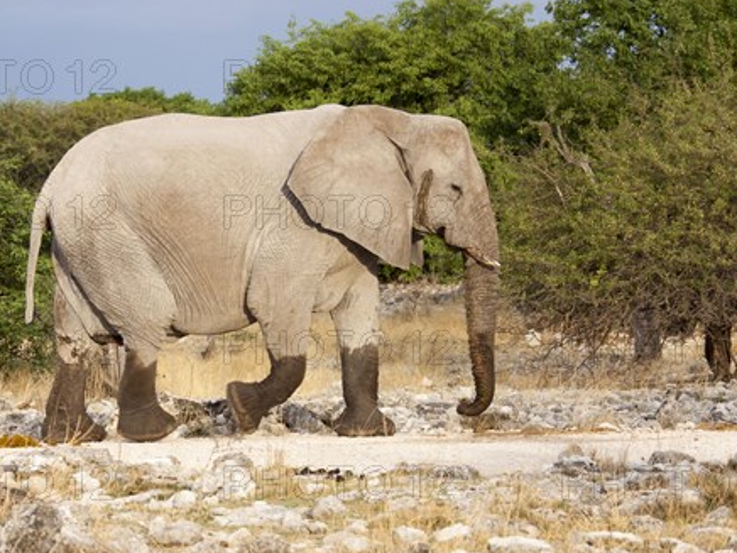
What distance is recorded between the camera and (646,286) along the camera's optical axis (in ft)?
135

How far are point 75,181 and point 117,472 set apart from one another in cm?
604

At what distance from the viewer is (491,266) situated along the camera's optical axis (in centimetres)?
2779

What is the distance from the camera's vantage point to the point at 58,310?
90.3ft

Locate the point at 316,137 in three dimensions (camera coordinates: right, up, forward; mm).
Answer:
(-434, 1167, 27294)

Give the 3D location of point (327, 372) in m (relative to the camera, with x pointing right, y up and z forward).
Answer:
(-0.60, -1.40, 47.01)

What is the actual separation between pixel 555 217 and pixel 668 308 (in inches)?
148

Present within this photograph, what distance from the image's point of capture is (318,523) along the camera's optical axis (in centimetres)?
1763

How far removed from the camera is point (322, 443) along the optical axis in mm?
25526

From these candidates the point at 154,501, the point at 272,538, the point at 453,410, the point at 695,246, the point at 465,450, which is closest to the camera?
the point at 272,538

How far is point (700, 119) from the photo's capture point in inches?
1632

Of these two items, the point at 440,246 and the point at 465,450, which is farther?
the point at 440,246

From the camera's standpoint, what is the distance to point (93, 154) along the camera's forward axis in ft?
88.8

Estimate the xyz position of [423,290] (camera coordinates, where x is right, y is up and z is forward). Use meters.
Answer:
(1.30, -0.32, 76.50)

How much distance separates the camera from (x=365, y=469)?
22.5m

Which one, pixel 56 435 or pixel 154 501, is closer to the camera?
pixel 154 501

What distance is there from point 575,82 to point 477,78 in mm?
17984

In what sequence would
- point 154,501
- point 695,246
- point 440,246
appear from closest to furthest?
point 154,501 → point 695,246 → point 440,246

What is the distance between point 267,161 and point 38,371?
16.2 meters

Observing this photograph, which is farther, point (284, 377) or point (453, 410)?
point (453, 410)

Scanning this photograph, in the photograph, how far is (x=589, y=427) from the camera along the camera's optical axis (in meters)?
29.0

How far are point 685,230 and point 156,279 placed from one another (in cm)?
1448

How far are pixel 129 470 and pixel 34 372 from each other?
2155 centimetres
